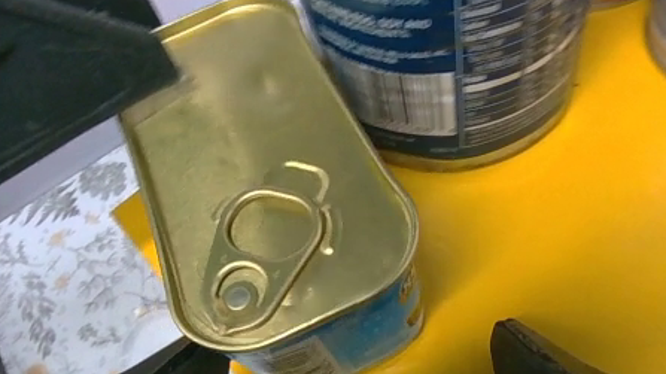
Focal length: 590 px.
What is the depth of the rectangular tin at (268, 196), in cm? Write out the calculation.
Actual size ≈ 5.1 cm
Edges: (156, 243), (374, 153)
Size in pixels = √((374 - 156)² + (243 - 153)²) = 236 px
Depth = focal length · actual size / size in pixels = 590 · 5.1 / 236 = 12.8 cm
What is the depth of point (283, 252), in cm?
12.1
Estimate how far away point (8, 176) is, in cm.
13.7
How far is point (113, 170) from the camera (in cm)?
67.6
